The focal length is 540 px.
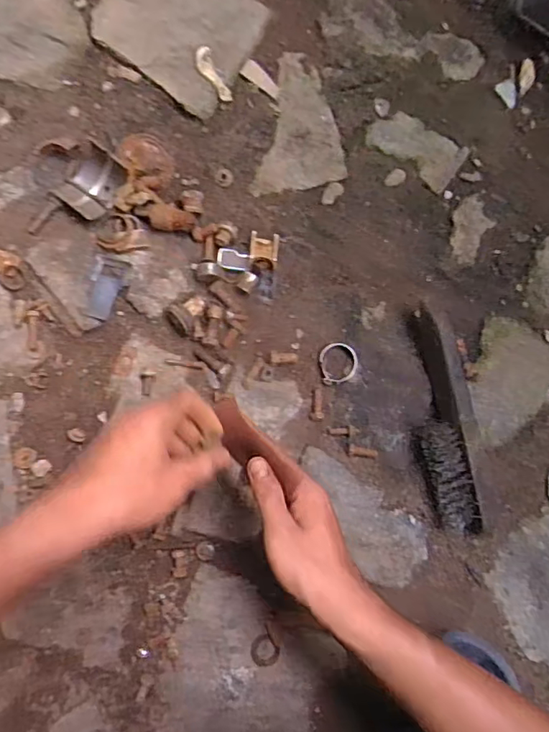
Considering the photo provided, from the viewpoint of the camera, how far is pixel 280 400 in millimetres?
538

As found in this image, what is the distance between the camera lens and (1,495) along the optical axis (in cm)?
50.2

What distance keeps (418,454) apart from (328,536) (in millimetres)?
200

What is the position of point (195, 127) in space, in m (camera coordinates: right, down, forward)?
(-0.081, -0.246, 0.558)

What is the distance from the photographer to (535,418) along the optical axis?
1.855 feet

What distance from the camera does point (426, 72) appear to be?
59.0 cm

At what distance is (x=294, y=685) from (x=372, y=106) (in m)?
0.584

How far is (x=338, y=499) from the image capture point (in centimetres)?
53.9

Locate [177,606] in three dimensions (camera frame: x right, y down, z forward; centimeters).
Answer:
(-9.2, 22.8, 51.2)

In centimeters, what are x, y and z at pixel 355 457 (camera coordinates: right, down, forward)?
(8.1, 9.2, 54.3)

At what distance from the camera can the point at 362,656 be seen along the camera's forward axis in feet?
1.187

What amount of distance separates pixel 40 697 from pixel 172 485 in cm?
30.8

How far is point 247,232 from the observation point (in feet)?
1.821

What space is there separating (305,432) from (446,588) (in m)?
0.212

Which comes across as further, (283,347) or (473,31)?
(473,31)

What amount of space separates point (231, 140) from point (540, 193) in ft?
1.128

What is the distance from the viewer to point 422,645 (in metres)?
0.360

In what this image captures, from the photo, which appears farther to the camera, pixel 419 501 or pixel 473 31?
pixel 473 31

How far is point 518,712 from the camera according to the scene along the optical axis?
34.5cm

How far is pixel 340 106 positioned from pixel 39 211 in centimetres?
32.4
